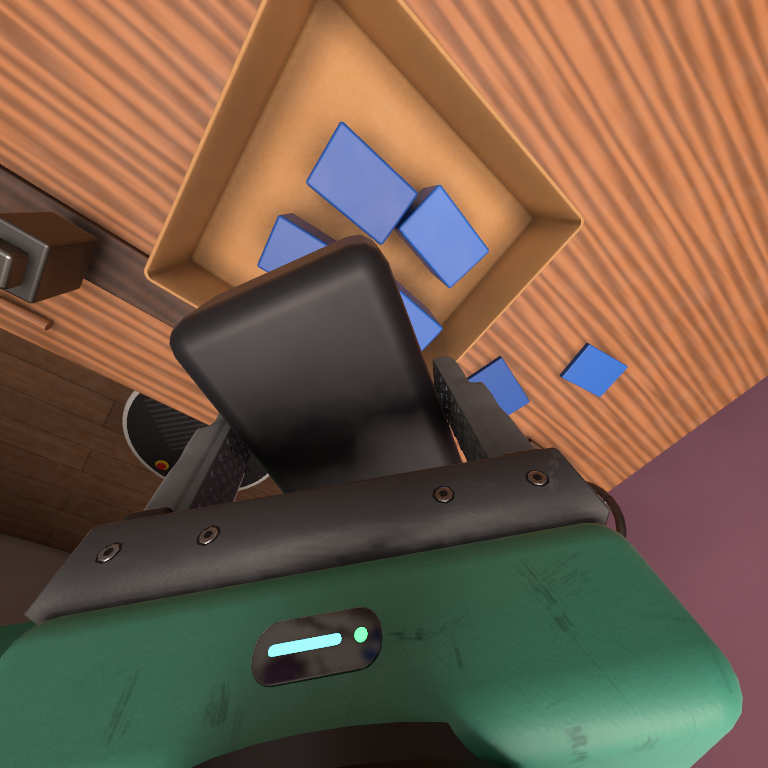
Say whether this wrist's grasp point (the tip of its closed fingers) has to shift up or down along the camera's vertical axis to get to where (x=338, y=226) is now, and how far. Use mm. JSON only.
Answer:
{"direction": "up", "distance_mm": 256}

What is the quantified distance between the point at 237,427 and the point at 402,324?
72 mm

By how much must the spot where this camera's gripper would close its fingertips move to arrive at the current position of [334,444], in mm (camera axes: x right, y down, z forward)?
(-1, 21, -35)

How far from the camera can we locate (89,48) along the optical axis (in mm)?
410

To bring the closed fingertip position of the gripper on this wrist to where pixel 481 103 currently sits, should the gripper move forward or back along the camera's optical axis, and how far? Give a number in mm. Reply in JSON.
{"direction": "forward", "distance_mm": 200}

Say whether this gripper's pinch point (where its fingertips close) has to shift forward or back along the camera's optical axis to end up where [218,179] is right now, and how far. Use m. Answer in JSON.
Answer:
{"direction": "forward", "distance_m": 0.282}

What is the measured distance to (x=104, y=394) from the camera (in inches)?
55.28

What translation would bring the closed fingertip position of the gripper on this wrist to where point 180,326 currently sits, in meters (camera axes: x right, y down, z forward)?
(-0.047, -0.022, -0.058)

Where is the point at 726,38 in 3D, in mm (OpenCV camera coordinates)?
(483, -487, 462)

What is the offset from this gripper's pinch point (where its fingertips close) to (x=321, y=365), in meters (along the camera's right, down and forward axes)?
(-0.003, -0.009, -0.051)

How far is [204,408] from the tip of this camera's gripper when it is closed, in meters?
0.615

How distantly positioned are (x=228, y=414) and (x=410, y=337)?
0.234 ft

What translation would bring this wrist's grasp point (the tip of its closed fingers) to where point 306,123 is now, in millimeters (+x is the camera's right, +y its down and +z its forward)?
(-90, -369, 297)

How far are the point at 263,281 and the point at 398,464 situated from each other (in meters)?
0.087

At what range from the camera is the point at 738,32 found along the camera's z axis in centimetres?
46.1

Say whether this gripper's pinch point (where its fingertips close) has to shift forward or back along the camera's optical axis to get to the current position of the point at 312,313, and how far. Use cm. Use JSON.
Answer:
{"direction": "back", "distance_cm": 6.0}

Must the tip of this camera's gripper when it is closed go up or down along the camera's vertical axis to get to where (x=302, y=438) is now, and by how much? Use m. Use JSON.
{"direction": "down", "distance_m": 0.018}

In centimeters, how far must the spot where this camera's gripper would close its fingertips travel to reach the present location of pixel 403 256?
45.5

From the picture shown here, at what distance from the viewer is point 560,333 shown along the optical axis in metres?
0.662

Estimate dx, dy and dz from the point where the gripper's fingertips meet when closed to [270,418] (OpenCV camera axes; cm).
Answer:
(-2.3, 1.0, -4.3)
